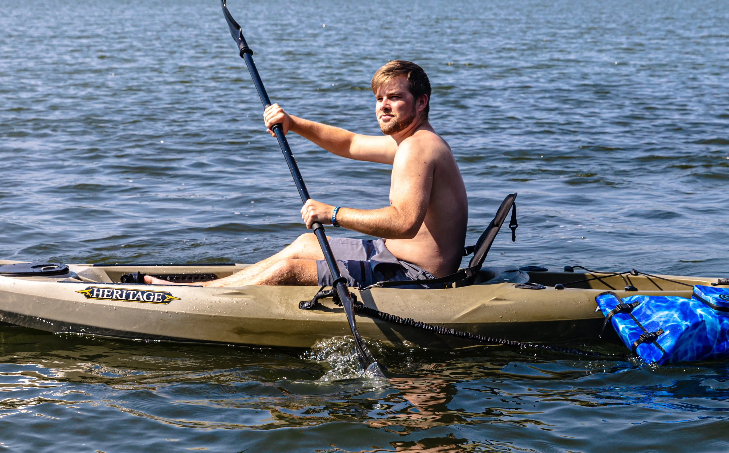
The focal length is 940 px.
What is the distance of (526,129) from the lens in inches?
582

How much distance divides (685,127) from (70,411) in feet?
38.2

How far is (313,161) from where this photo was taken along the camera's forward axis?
41.0ft

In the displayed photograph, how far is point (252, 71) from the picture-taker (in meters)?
7.51

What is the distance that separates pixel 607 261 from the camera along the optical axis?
26.3 ft

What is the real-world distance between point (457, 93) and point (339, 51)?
36.9 ft

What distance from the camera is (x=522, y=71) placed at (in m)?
23.6

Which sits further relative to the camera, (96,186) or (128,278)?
(96,186)

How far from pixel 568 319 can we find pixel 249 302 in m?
2.02

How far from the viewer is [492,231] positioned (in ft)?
19.2

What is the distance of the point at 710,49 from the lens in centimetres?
2907

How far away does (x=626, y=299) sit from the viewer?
19.6ft

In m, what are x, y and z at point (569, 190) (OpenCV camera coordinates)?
(2.34, -0.42, 10.78)

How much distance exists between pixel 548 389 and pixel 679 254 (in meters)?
3.18

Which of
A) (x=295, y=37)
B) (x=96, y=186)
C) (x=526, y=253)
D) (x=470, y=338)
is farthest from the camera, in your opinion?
(x=295, y=37)

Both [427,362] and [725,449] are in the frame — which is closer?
[725,449]

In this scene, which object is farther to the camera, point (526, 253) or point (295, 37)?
point (295, 37)

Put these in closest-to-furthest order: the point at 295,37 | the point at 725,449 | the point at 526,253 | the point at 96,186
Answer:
1. the point at 725,449
2. the point at 526,253
3. the point at 96,186
4. the point at 295,37

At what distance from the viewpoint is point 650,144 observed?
1315 cm

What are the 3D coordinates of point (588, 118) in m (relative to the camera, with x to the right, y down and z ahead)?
(3.76, -1.81, 15.80)

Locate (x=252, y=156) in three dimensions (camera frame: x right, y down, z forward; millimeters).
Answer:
(-1508, -947, 12727)

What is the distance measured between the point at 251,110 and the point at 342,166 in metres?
5.29

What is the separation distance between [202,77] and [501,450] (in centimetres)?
1838
